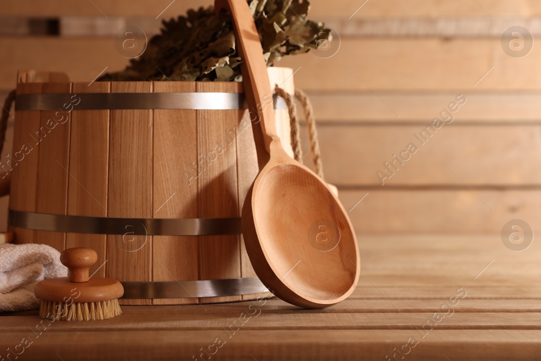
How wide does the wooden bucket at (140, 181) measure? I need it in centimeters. Maybe 27.5 centimeters.
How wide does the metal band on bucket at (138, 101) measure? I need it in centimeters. Maybe 1.8 centimeters.
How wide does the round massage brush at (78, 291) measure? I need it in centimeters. Maybe 9.5 centimeters.
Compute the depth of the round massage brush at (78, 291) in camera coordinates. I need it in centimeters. Maybe 93.6 centimeters.
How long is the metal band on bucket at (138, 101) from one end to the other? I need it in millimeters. About 304 millimeters.
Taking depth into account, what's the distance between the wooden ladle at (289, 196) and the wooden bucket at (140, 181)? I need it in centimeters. They're about 16.9 centimeters apart.
